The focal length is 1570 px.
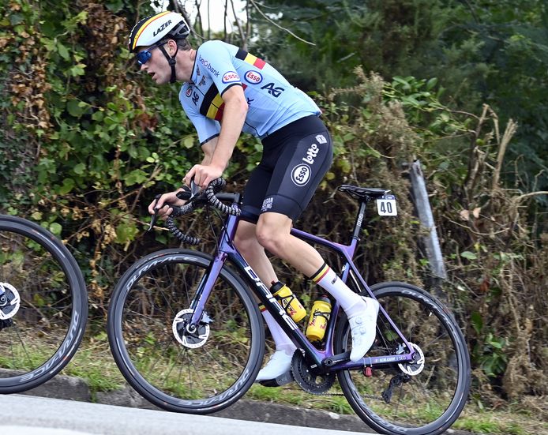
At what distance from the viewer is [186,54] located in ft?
29.1

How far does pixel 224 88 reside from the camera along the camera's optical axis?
8.45 metres

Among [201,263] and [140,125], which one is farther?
[140,125]

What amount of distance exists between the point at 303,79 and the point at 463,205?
3.61 metres

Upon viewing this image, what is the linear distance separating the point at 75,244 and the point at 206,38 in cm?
309

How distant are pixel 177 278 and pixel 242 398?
1.07 m

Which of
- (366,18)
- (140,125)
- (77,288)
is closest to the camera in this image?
(77,288)

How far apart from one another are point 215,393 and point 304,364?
572mm

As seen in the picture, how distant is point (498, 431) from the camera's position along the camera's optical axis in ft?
34.1

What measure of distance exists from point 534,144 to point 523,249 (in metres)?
3.84

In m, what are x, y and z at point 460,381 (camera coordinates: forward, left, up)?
(9.52, -1.13, -0.99)

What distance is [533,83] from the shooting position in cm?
1687

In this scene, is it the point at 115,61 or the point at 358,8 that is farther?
the point at 358,8

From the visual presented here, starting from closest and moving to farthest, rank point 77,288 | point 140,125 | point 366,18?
point 77,288 < point 140,125 < point 366,18

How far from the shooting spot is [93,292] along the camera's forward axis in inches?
457

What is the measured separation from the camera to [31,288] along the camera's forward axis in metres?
8.74

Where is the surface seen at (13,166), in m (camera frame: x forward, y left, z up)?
(11.36, 1.88, 0.37)

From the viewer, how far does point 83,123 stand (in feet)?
39.3

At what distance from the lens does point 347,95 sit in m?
13.2

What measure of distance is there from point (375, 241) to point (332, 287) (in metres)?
3.24

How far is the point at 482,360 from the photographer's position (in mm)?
12133

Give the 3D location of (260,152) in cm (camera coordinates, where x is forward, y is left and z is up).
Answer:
(1194, 10, 49)

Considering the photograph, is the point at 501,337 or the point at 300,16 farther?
the point at 300,16
